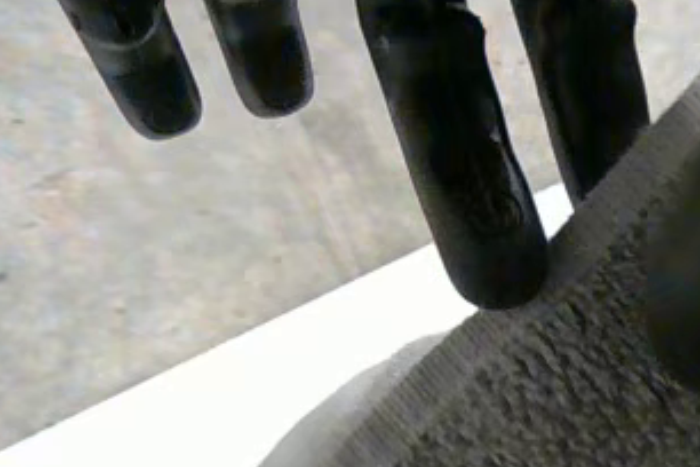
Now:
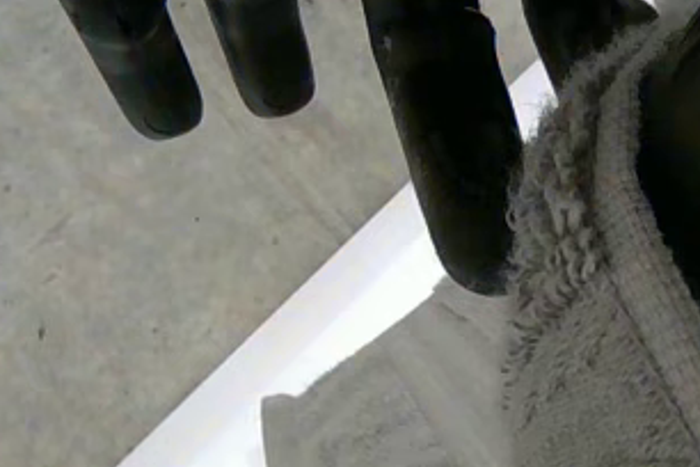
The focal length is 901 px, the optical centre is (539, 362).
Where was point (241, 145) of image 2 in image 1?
[273, 154]
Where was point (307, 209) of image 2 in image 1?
[321, 237]
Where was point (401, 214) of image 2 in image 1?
[411, 272]
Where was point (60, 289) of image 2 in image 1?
[36, 239]
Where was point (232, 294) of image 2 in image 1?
[213, 298]
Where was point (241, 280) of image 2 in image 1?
[227, 287]
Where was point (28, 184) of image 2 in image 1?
[41, 125]
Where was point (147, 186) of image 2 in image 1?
[163, 164]
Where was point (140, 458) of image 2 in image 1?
[52, 439]
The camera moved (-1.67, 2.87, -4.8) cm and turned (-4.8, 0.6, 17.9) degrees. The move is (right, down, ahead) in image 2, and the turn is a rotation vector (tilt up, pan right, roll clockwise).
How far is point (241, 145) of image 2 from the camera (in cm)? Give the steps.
In image 1: (273, 154)
Lens distortion: small
With the camera's turn undone = (273, 154) rotated by (4.8, -0.6, -17.9) degrees = (194, 170)
Disparity in x = 194 - 241 = -47 px
Pixels from centre = 194 - 539 = -345 px
Depth = (focal length × move right - pixels from centre × move ahead) / disparity = (901 × (-1.67) - (-345) × (-4.8)) / (-47) = (-1504.67 - 1656) / (-47) = -3160.67 / (-47) = 67.2 cm
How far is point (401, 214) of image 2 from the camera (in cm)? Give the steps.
In image 1: (411, 272)
Lens distortion: small
With the camera's turn undone = (411, 272) rotated by (4.8, -0.6, -17.9) degrees = (367, 242)
Disparity in x = 367 - 401 = -34 px
Pixels from centre = 367 - 539 = -172 px
Depth = (focal length × move right - pixels from centre × move ahead) / disparity = (901 × (-1.67) - (-172) × (-4.8)) / (-34) = (-1504.67 - 825.6) / (-34) = -2330.27 / (-34) = 68.5 cm
